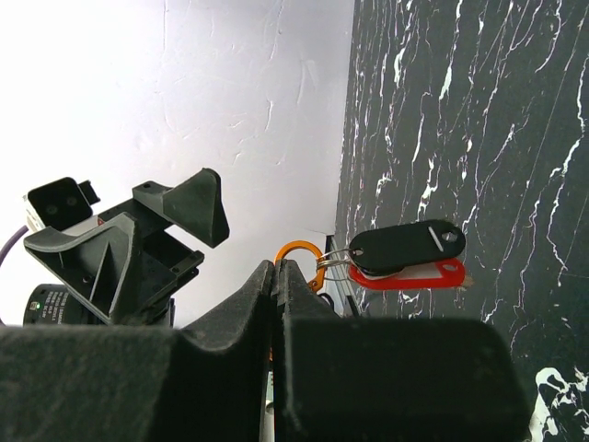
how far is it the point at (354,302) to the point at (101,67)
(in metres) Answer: 0.613 metres
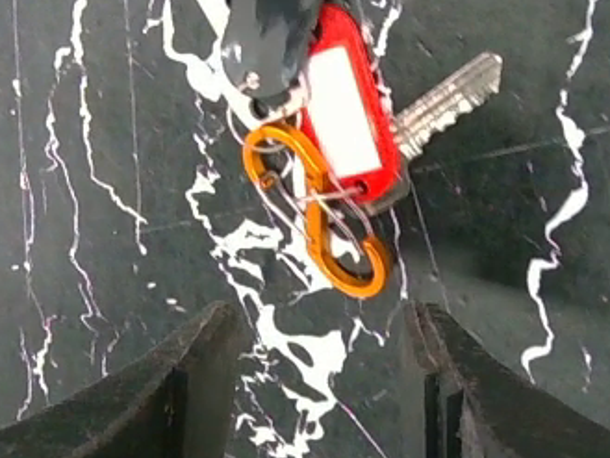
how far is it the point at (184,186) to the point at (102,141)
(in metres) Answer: 0.028 metres
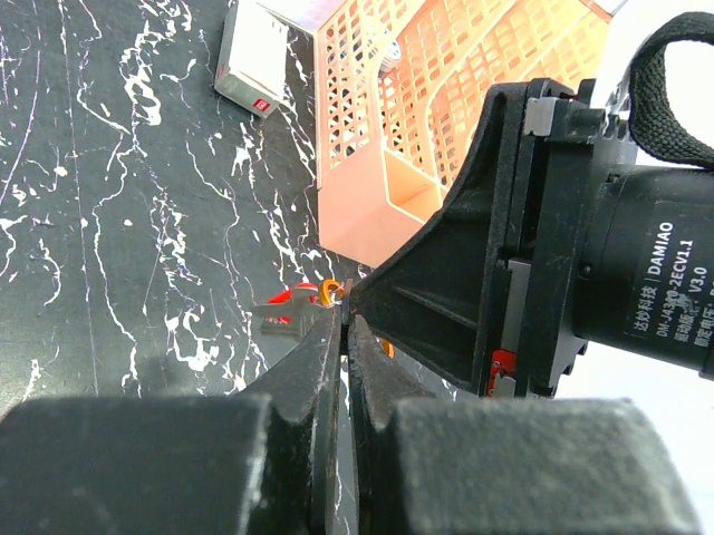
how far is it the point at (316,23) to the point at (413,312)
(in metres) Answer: 0.509 metres
